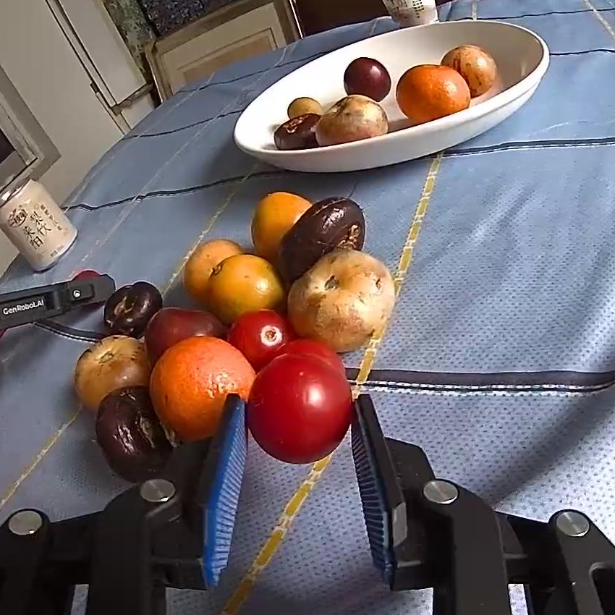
Question: The plate located at 520,54 is fixed in place; which horizontal direction should the pale brown round fruit located at 343,302 be shifted to reach it?
[A] left [B] right
Answer: [B] right

Question: What depth direction, closer to the camera or farther from it, takes the pale brown round fruit located at 343,302 to the larger tomato located at 299,410?
[A] farther [B] closer
Answer: [B] closer

Question: For a robot that picked up the plate located at 520,54, which way would it carry it to reach the orange located at 198,371, left or right in the frame?
[A] right [B] left
Answer: [B] left

Question: Would the gripper, opening to 9 centimeters, be wide enough for the pale brown round fruit located at 343,302?
[A] No [B] Yes
Answer: [B] Yes

Question: In the frame, which way do you look from the plate located at 520,54 to find the orange located at 198,371: down or up?
[A] up [B] down
Answer: [B] down

